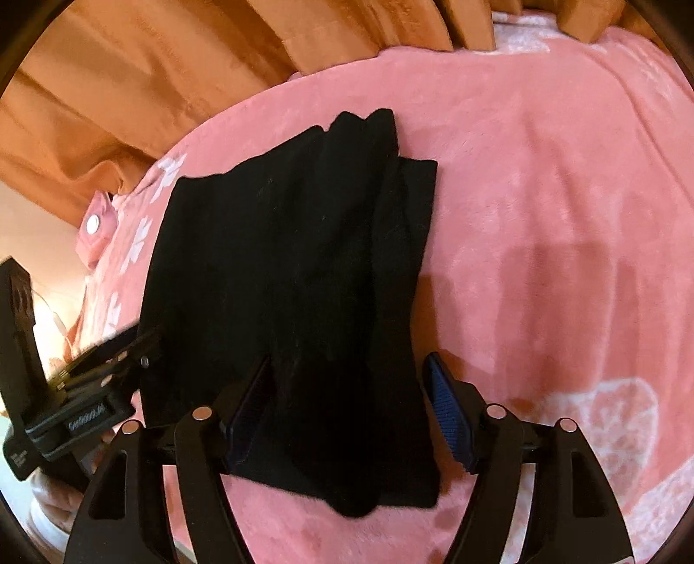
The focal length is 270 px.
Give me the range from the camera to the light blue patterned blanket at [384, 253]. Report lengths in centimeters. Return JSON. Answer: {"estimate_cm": null}
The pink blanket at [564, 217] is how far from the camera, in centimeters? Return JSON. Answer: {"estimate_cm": 9.9}
